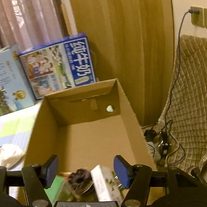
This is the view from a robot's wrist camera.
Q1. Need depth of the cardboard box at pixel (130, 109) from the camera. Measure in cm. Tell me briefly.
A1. The cardboard box at pixel (130, 109) sits about 32.0 cm away.

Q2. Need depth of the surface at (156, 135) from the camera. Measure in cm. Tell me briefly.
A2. The surface at (156, 135) sits about 77.1 cm away.

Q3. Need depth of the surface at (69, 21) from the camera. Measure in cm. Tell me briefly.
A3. The surface at (69, 21) sits about 91.2 cm away.

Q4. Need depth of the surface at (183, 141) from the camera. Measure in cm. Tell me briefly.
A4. The surface at (183, 141) sits about 73.8 cm away.

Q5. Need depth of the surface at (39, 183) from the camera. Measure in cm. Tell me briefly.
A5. The surface at (39, 183) sits about 6.7 cm away.

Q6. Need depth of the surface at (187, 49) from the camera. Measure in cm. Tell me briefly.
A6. The surface at (187, 49) sits about 61.1 cm away.

